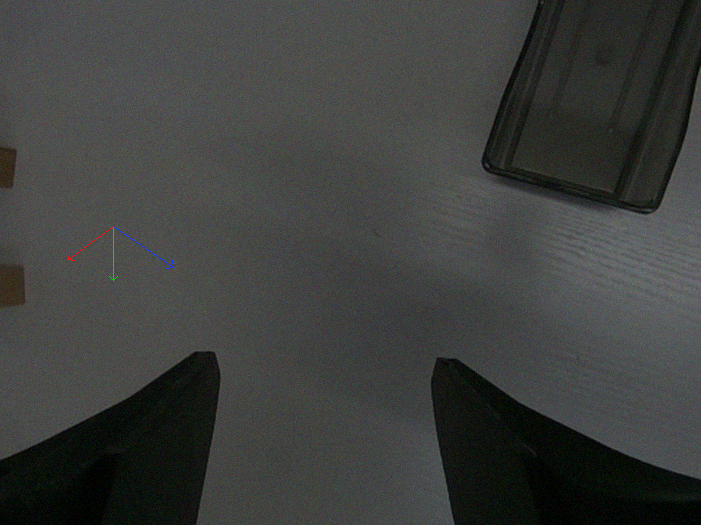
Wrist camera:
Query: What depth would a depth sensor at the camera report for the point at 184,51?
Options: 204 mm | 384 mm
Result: 384 mm
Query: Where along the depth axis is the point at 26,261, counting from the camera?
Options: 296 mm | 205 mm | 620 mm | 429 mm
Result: 429 mm
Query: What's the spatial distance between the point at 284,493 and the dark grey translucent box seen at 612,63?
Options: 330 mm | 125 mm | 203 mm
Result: 330 mm
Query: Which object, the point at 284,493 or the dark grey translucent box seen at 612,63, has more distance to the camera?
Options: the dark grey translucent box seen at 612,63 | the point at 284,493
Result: the point at 284,493
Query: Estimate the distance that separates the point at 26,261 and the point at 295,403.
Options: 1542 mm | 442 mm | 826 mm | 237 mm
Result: 237 mm
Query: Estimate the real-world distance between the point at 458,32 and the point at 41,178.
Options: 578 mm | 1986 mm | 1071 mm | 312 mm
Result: 312 mm
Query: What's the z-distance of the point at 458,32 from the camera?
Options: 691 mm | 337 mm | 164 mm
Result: 337 mm
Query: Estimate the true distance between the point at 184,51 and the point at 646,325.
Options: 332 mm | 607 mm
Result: 332 mm
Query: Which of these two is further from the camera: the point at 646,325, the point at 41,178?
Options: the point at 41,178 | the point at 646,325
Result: the point at 41,178
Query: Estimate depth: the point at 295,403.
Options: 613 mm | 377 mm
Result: 377 mm
